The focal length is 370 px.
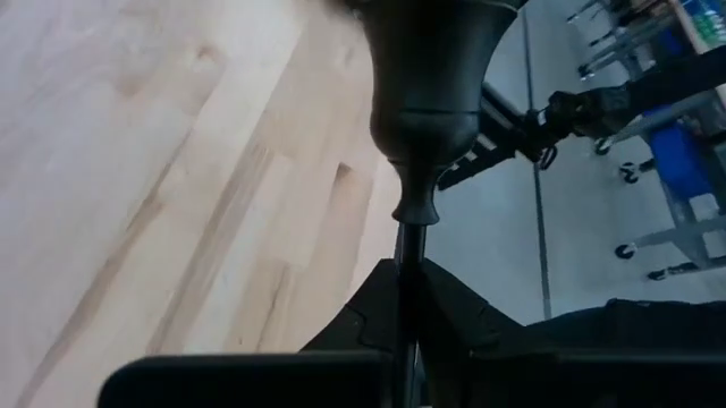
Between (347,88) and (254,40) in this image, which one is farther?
(347,88)

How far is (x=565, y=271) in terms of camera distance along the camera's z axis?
2404 mm

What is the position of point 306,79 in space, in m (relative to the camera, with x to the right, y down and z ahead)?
(-0.067, -0.145, 0.414)

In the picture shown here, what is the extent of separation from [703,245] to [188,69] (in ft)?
12.251

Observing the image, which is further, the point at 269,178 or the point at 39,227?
the point at 269,178

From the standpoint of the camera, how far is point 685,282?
11.919ft

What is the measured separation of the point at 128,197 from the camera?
0.864 ft

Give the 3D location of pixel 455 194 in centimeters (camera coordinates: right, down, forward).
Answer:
(48.5, -7.3, 199.0)

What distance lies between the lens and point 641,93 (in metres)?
0.532

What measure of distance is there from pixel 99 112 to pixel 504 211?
7.285 ft

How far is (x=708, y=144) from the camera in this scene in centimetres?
313.6

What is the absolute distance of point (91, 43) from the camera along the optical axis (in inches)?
11.30

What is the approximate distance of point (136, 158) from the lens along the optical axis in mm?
276

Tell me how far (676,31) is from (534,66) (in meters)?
1.474

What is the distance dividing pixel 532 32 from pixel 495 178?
88.73 inches

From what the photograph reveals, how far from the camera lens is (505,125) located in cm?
63.6

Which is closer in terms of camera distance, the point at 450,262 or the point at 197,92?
the point at 197,92
